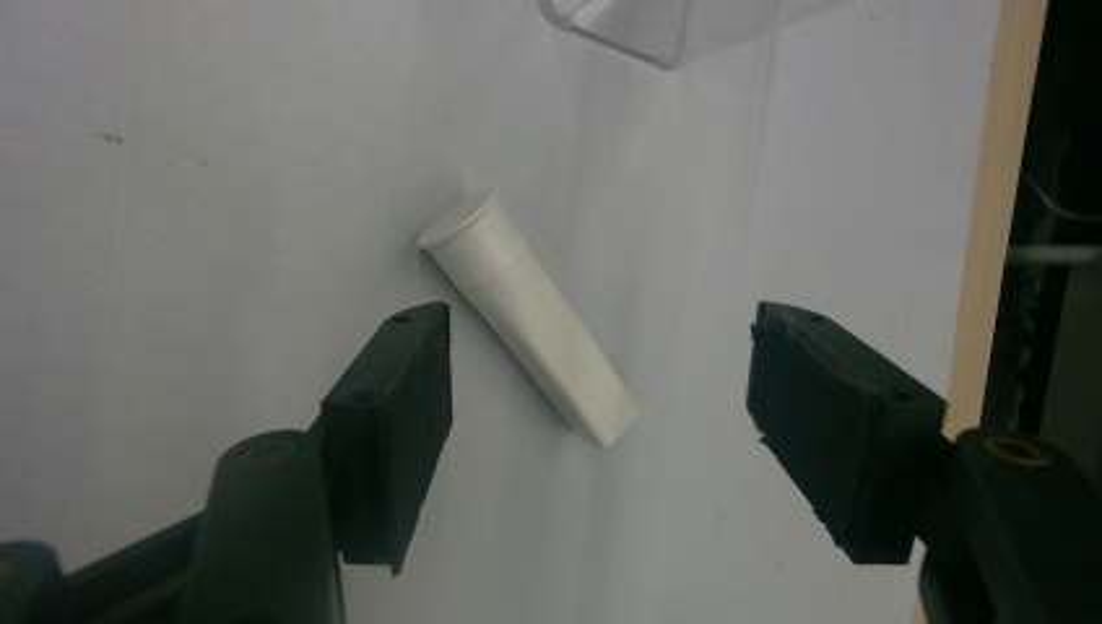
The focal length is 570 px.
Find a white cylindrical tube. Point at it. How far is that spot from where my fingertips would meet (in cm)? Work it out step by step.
Where the fingertips would meet: at (593, 354), depth ≈ 11.2 cm
White cylindrical tube: at (471, 240), depth ≈ 14.9 cm
Forward = object depth - fingertip depth = 14.9 - 11.2 = 3.7 cm
Right of the fingertips ≈ -2.9 cm
Down from the fingertips ≈ -2.7 cm
Total distance = √(forward² + right² + down²) = √(3.7² + (-2.9)² + (-2.7)²) = 5.4 cm
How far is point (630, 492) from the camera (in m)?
0.21
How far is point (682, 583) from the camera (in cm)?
23.1
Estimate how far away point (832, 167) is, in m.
0.25
